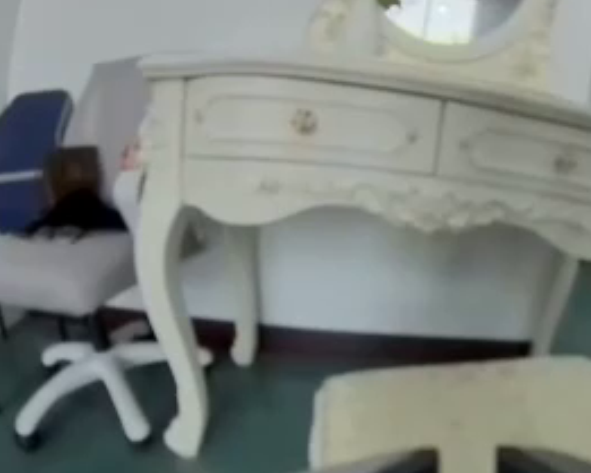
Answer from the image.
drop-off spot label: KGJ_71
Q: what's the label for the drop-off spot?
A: KGJ_71
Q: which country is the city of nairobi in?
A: kenya
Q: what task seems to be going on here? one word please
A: unclear
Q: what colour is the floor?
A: dark green
Q: Compare the depth of the dressing table @ column 417, row 143 and the spot at pixel column 157, row 191; which is closer to the camera?
A: dressing table @ column 417, row 143
Q: Could you estimate how far the spot at pixel column 442, row 127 is from the camera (centimeters)? No need to be exact. Just the number.
A: 47
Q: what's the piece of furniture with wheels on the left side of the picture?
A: an office chair
Q: Depth estimate for the spot at pixel column 304, row 89, please. [centimeters] No need to be exact. Just the number.
A: 50
